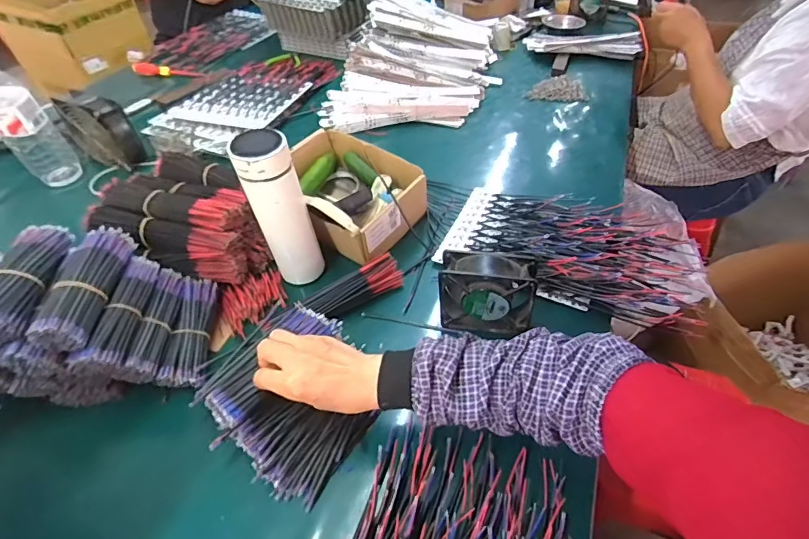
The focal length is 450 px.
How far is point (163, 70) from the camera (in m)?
1.06
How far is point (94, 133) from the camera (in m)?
0.77
